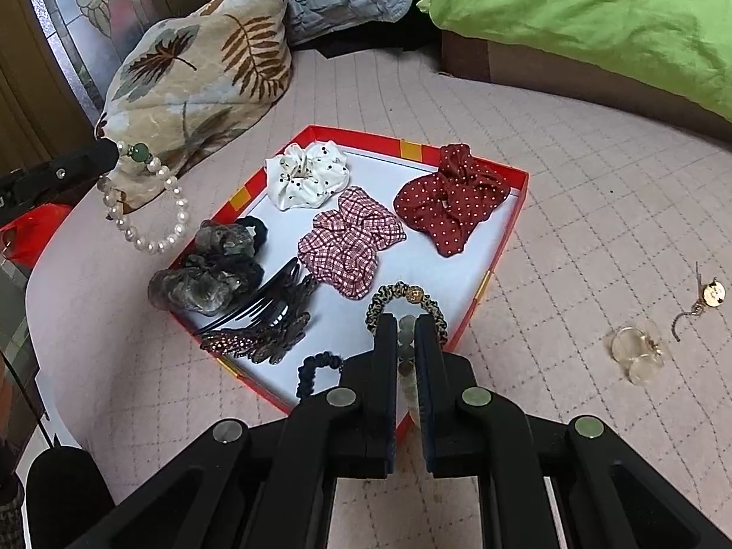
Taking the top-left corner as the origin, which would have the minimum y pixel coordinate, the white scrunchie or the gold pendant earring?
the white scrunchie

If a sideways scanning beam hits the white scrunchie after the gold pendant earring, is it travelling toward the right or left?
left

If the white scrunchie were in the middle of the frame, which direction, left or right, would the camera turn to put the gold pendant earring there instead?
right

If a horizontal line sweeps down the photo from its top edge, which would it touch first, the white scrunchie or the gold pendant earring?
the white scrunchie

